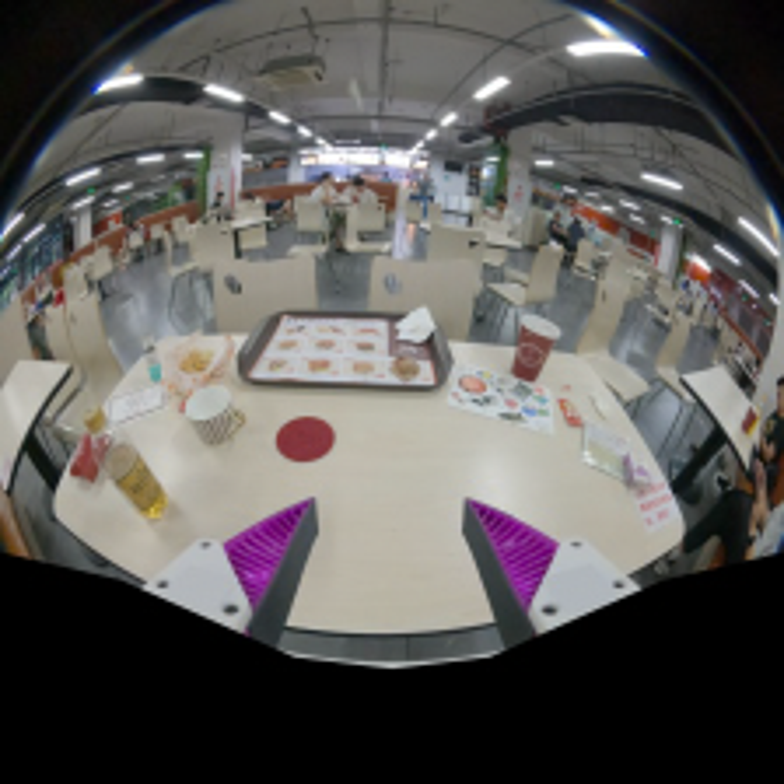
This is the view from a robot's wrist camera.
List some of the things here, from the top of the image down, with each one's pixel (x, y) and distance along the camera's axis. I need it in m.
1. beige chair: [309, 215]; 3.336 m
2. beige chair: [372, 218]; 3.250 m
3. beige chair: [351, 236]; 2.676 m
4. beige chair: [250, 239]; 2.930 m
5. beige chair: [446, 288]; 0.914 m
6. beige chair: [540, 288]; 1.851 m
7. beige chair: [246, 295]; 0.844 m
8. beige chair: [610, 295]; 1.280 m
9. crumpled white napkin: [418, 327]; 0.693 m
10. red paper cup: [537, 341]; 0.548 m
11. brown serving tray: [435, 348]; 0.633 m
12. colorful sticker sheet: [355, 351]; 0.626 m
13. food basket: [197, 362]; 0.514 m
14. colorful sticker sheet: [477, 390]; 0.578 m
15. red round coaster: [306, 439]; 0.443 m

